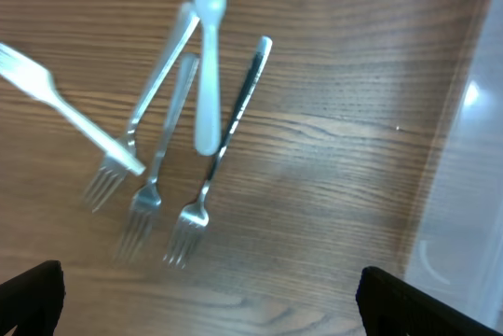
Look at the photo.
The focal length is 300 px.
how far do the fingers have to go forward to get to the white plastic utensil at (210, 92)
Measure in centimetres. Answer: About 18 cm
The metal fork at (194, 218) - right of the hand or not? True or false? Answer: False
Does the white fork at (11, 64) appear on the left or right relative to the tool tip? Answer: Left
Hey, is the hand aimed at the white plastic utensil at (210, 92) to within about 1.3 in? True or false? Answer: True
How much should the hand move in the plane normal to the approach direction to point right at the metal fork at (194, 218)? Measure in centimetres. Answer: Left 2 cm and down 8 cm
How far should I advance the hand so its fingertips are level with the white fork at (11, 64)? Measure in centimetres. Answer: About 22 cm
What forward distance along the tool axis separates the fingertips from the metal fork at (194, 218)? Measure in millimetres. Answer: About 148 mm
